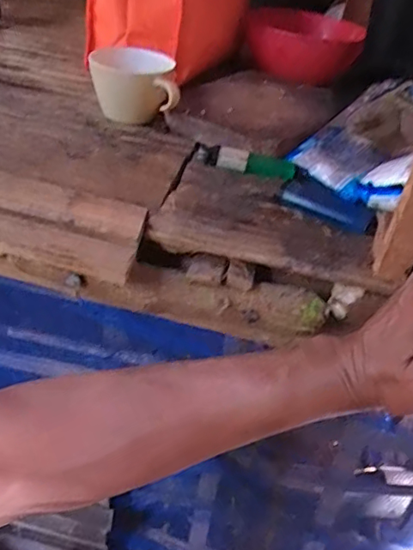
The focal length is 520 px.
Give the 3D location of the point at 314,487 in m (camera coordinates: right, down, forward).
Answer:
(0.117, 0.231, 0.580)

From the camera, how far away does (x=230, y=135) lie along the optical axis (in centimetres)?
43.6

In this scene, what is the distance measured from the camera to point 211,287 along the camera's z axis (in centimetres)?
33.1

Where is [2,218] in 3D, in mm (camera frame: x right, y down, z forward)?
(-129, -36, 325)

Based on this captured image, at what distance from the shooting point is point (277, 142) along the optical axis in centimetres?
44.4

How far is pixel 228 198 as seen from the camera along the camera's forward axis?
1.278ft

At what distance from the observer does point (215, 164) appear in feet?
1.399

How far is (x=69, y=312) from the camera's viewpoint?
47.6 centimetres

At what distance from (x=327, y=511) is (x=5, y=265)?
450 millimetres

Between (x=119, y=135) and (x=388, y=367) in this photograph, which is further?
(x=119, y=135)

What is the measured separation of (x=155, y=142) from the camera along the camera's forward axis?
0.452 meters

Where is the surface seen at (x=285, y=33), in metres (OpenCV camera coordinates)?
(0.093, -0.284, 0.606)

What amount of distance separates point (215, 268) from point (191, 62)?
0.315 m

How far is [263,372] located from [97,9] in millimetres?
448

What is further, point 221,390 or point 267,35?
point 267,35

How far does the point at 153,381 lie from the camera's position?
0.291m

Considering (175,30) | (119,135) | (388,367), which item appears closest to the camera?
(388,367)

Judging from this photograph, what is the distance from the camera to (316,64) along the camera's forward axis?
622 millimetres

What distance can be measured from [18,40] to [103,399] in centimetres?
52.2

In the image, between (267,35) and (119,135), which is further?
(267,35)

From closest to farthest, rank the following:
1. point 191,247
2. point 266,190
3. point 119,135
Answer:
point 191,247, point 266,190, point 119,135

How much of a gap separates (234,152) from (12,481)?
290mm

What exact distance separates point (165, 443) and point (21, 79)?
1.370ft
